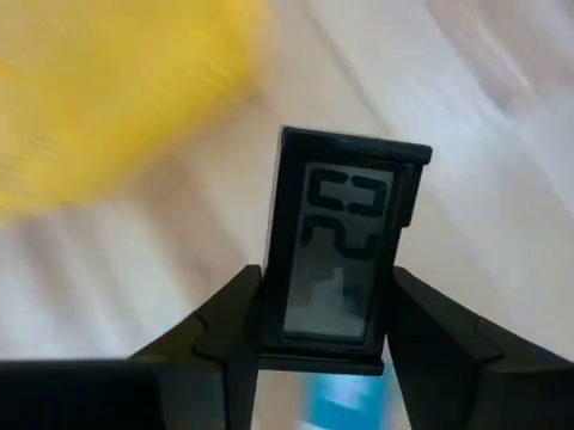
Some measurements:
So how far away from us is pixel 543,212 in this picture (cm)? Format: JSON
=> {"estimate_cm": 17.0}
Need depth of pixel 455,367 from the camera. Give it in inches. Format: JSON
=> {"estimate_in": 2.5}
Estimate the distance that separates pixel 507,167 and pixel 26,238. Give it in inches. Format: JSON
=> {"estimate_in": 10.9}
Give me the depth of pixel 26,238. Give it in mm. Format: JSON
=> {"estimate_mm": 244}
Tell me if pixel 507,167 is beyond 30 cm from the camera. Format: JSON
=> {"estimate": false}
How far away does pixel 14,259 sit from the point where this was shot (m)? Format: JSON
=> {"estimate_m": 0.244}
